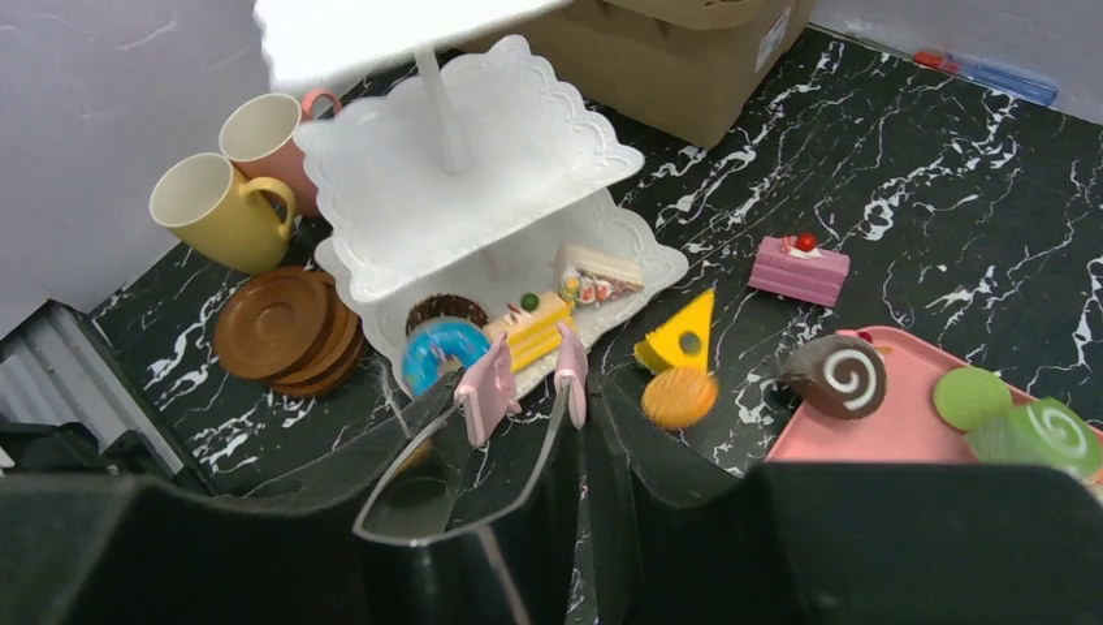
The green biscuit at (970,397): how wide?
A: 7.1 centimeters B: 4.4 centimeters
B

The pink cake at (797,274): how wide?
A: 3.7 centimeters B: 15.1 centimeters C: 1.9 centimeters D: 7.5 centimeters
A

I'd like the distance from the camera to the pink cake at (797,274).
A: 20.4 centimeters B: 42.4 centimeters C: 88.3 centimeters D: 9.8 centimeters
B

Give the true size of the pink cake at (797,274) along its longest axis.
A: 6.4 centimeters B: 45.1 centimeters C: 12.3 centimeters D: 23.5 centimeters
A

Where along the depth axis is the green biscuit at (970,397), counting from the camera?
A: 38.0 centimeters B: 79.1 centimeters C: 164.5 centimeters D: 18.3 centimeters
A

